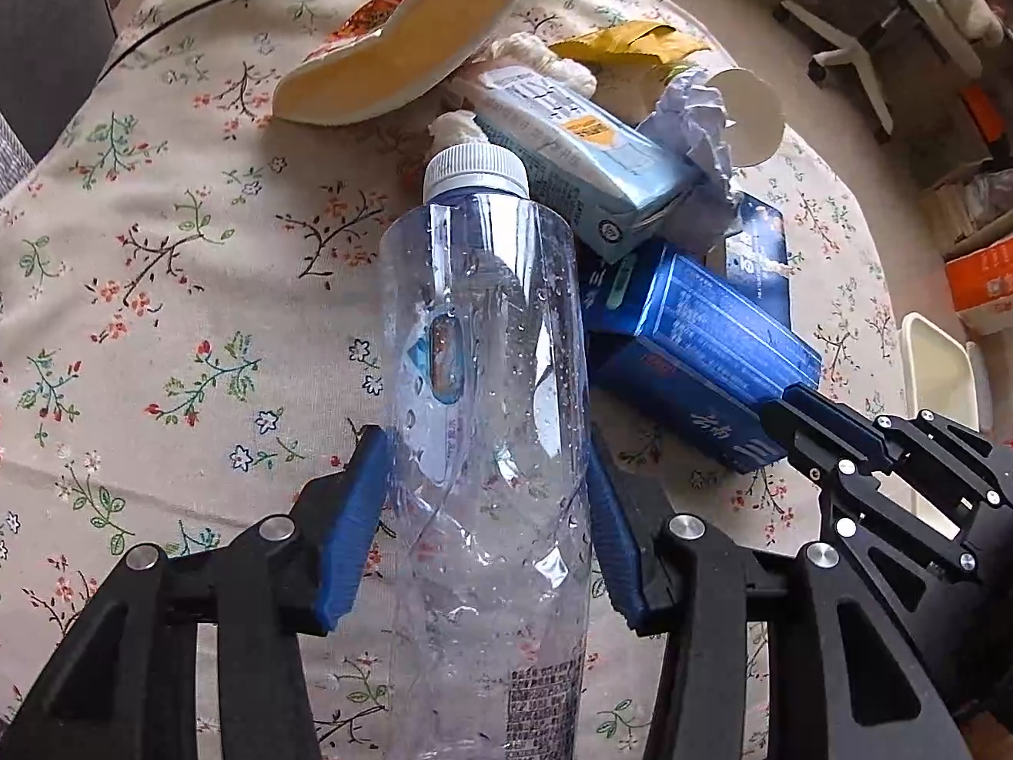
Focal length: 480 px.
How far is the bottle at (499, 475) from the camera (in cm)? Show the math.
Real size ≈ 4.3 cm
Edge pixels: (393, 476), (584, 475)
Apparent size = √((584 − 393)² + (476 − 475)²) = 191 px
Distance from the camera = focal length × real size ÷ apparent size = 480 × 4.3 ÷ 191 = 10.8 cm
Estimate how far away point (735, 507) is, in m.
0.201
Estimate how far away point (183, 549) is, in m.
0.141
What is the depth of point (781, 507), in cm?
20.8
